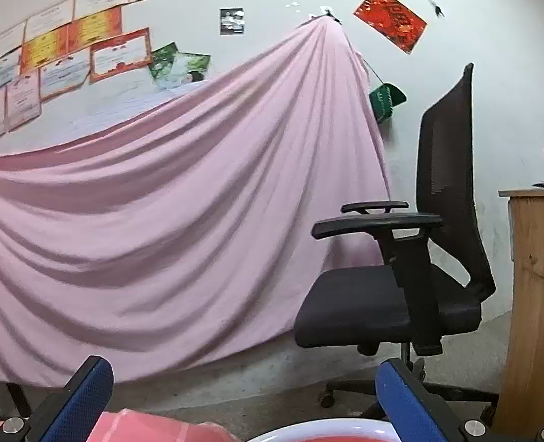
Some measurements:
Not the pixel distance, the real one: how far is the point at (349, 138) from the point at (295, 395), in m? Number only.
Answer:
0.992
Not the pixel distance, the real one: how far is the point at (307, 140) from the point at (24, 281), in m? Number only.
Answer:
1.166
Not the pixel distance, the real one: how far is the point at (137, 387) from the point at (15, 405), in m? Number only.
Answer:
0.671
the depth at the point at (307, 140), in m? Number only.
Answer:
1.083
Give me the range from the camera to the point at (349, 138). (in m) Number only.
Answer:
1.098
